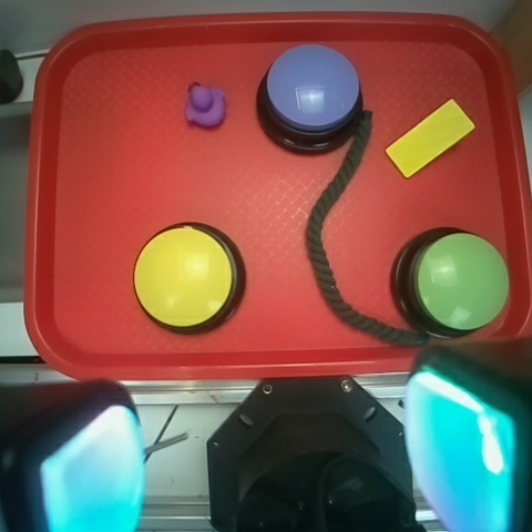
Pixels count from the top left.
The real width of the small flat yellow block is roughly 0.032 m.
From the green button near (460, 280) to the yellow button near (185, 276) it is 0.195 m.
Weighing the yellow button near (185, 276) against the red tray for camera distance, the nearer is the yellow button.
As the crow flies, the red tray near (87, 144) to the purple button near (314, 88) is 0.194 m.
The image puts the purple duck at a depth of 0.294 m.
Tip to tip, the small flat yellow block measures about 0.068 m.
